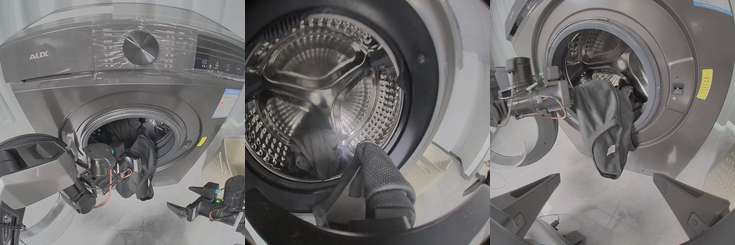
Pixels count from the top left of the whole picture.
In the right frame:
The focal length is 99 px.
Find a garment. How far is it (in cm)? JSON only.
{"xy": [604, 119], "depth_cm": 22.3}
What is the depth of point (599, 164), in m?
0.248
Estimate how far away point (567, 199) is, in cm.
47.0
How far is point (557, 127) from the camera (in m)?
0.397
